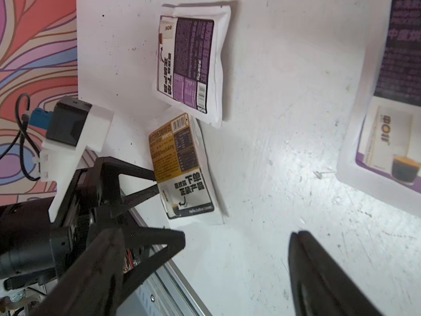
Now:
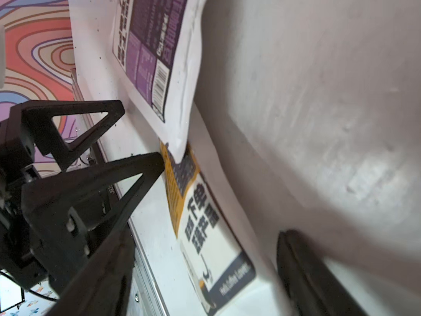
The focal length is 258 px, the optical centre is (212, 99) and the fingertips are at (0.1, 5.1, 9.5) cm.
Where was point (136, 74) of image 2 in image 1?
[183, 95]
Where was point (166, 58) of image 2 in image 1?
[203, 80]
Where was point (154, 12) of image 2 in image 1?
[191, 60]
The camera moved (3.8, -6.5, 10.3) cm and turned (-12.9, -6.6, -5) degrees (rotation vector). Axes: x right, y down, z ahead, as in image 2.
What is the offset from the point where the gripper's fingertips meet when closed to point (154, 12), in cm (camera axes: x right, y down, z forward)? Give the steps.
Same point in image 1: (191, 60)
Lens distortion: small
Corrected for the turn = (191, 60) rotated by (12.9, 6.6, 5) degrees = (227, -3)
Parallax in x = 227 - 154 = 73 px
Pixels from centre = 227 - 212 = 15 px
Depth = (focal length * move right - pixels from centre * move ahead) / parallax = (258 * 3.8 - 15 * 10.3) / 73 = (980.4 - 154.5) / 73 = 825.9 / 73 = 11.3 cm
Right of the camera ≈ -2.5 cm
Down from the camera ≈ -3.5 cm
Offset = (right, down, depth) - fingertips = (-2.5, -3.5, 11.3) - (0.1, 5.1, 9.5) = (-2.6, -8.6, 1.8) cm
If I closed now, would that point be between the fingertips? no
